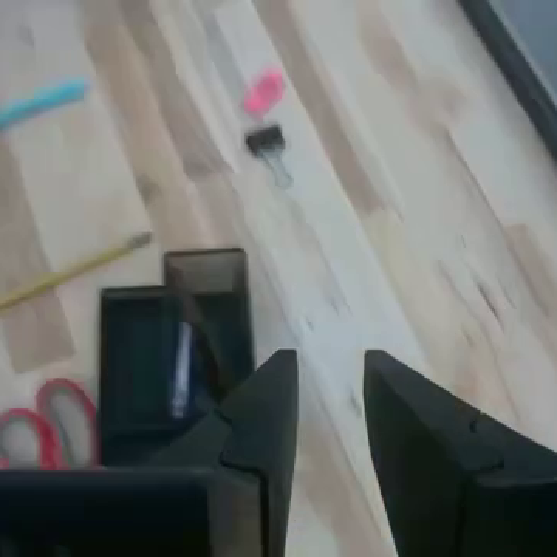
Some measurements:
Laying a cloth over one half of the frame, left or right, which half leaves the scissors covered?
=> left
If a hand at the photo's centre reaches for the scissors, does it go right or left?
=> left
